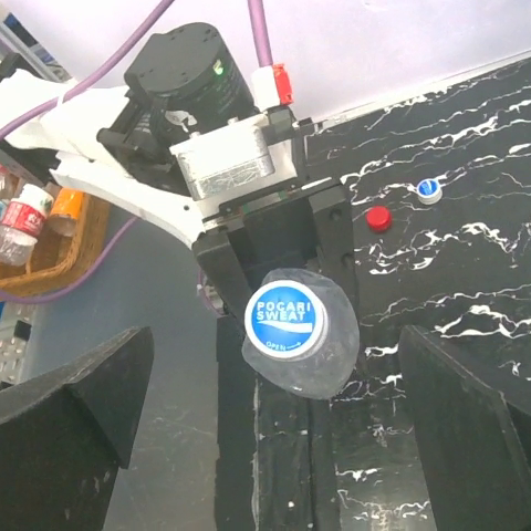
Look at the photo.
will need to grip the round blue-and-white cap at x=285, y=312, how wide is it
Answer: About 2.9 cm
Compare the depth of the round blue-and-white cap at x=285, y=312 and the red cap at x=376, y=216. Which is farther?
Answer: The red cap
